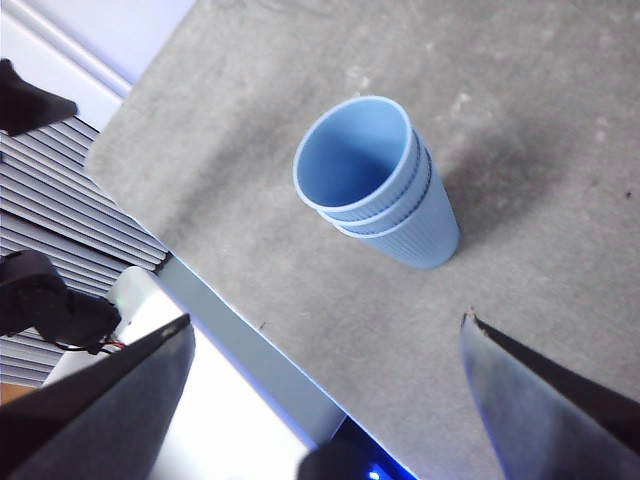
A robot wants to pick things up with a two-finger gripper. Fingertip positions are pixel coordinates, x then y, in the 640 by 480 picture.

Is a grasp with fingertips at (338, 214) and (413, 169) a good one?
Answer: No

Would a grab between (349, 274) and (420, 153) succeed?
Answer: No

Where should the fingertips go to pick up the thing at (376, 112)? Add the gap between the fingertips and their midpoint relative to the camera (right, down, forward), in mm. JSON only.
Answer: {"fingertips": [[317, 221], [439, 160]], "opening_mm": 90, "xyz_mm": [31, -30, 295]}

